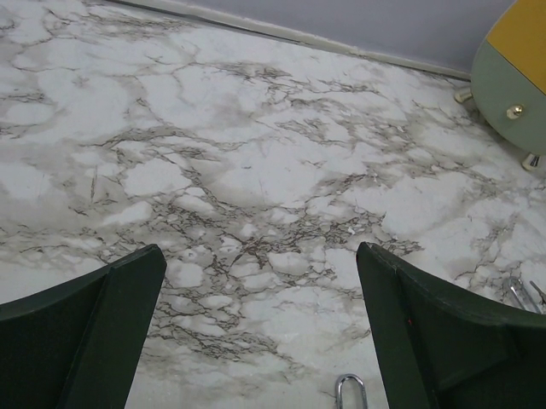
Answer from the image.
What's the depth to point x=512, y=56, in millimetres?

About 471 millimetres

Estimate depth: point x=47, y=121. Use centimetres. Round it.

About 30 centimetres

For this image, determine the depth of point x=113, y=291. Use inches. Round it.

About 4 inches

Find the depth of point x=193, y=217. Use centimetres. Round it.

About 30 centimetres

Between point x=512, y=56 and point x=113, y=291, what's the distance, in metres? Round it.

About 0.59 metres

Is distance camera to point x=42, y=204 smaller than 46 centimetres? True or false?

True

